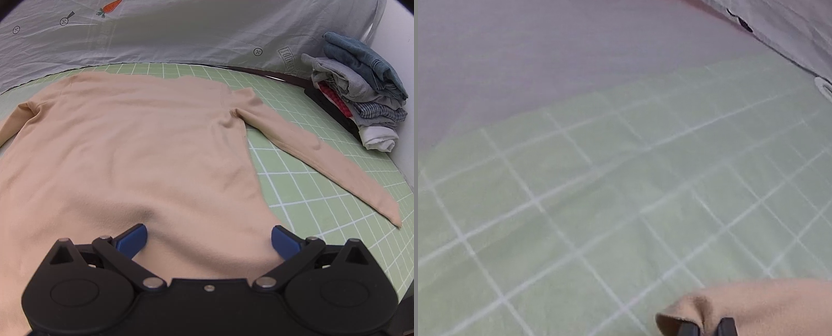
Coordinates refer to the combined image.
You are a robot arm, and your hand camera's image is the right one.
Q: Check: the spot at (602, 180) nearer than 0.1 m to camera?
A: Nope
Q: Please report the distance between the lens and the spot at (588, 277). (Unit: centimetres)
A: 20.1 cm
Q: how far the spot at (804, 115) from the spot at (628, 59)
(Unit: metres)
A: 0.194 m
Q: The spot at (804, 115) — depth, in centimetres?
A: 40.1 cm
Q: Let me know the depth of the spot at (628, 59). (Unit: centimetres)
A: 34.7 cm
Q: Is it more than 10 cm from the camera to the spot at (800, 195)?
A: Yep
